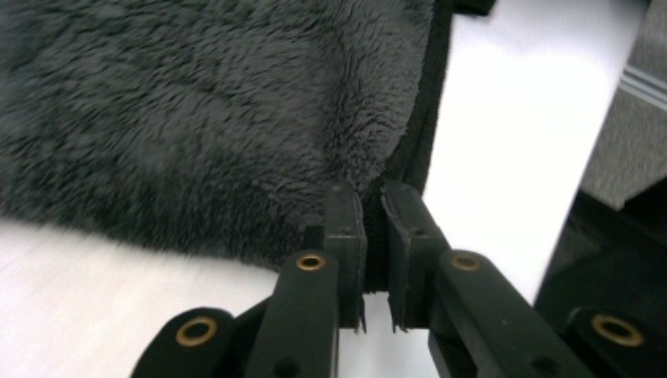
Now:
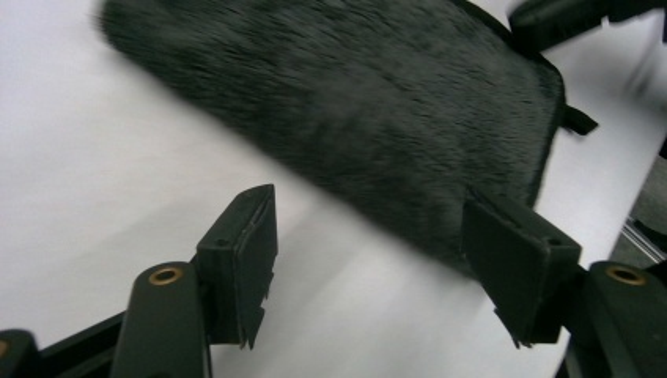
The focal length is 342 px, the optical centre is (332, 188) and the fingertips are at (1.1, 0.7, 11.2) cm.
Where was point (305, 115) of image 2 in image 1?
[120, 190]
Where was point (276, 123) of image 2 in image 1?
[91, 220]
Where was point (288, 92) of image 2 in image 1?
[89, 168]
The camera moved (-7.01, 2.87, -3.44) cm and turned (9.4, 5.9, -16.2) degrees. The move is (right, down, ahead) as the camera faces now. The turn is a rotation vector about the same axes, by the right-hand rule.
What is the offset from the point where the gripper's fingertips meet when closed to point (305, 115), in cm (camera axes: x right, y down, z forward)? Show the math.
Match in image 1: (120, 190)
Lens distortion: small
With the camera's turn undone = (120, 190) rotated by (-9.4, -5.9, 16.2) degrees = (69, 179)
Shift in x = 69 - 305 = -236 px
Pixels from centre = 69 - 332 = -263 px
Depth = (focal length * move right - pixels from centre * move ahead) / shift = (342 * (-7.01) - (-263) * (-3.44)) / (-236) = (-2397.42 - 904.72) / (-236) = -3302.14 / (-236) = 14.0 cm
Right of the camera = (x - centre x) * depth / focal length = (305 - 332) * 14.0 / 342 = -1.1 cm
Down from the camera = (y - centre y) * depth / focal length = (115 - 188) * 14.0 / 342 = -3.0 cm
From the fingertips = (right, down, depth) - fingertips = (-1.1, -3.0, 14.0) - (1.1, 0.7, 11.2) = (-2.2, -3.7, 2.8) cm
Between the fingers? no
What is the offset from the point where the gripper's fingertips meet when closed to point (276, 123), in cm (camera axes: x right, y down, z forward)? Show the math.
Match in image 1: (91, 220)
Lens distortion: small
With the camera's turn undone = (91, 220) rotated by (-9.4, -5.9, 16.2) degrees = (23, 201)
Shift in x = 23 - 276 = -253 px
Pixels from centre = 23 - 332 = -309 px
Depth = (focal length * move right - pixels from centre * move ahead) / shift = (342 * (-7.01) - (-309) * (-3.44)) / (-253) = (-2397.42 - 1062.96) / (-253) = -3460.38 / (-253) = 13.7 cm
Right of the camera = (x - centre x) * depth / focal length = (276 - 332) * 13.7 / 342 = -2.2 cm
Down from the camera = (y - centre y) * depth / focal length = (123 - 188) * 13.7 / 342 = -2.6 cm
From the fingertips = (right, down, depth) - fingertips = (-2.2, -2.6, 13.7) - (1.1, 0.7, 11.2) = (-3.3, -3.3, 2.5) cm
Between the fingers? no
